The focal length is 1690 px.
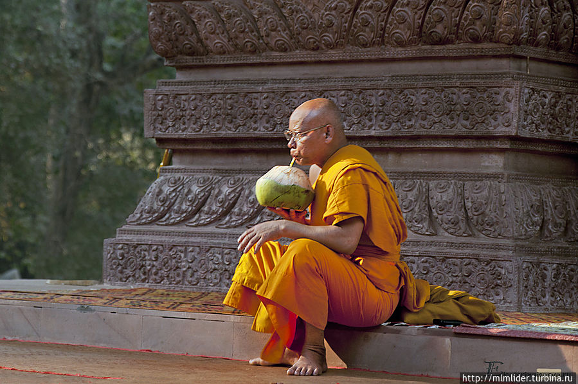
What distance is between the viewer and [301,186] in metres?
9.01

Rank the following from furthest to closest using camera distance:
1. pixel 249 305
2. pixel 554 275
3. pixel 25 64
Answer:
pixel 25 64 → pixel 554 275 → pixel 249 305

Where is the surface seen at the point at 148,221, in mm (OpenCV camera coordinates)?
(-1181, 248, 14180)

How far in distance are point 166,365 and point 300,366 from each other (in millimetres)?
1023

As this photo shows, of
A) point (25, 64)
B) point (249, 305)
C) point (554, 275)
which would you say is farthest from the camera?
point (25, 64)

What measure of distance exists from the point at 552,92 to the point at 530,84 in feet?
0.80

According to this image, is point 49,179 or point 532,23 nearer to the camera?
point 532,23

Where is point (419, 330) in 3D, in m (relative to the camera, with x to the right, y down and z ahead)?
(0.70, 0.75, 9.09)

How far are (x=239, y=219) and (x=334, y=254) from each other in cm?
506

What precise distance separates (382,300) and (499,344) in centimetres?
66

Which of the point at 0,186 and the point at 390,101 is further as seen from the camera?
the point at 0,186

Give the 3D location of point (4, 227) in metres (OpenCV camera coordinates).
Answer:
(-5.39, 0.67, 32.03)

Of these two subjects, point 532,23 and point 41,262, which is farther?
point 41,262

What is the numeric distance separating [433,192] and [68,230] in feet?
73.8

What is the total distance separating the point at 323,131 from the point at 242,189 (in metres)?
4.68

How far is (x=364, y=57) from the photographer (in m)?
13.3

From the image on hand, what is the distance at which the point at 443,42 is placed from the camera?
507 inches

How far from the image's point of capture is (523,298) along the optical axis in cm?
1170

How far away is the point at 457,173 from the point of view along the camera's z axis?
1262cm

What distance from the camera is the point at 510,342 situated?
8758mm

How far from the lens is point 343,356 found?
9.36 metres

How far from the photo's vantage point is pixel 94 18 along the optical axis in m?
33.7

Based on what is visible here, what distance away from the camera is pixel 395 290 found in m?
9.13
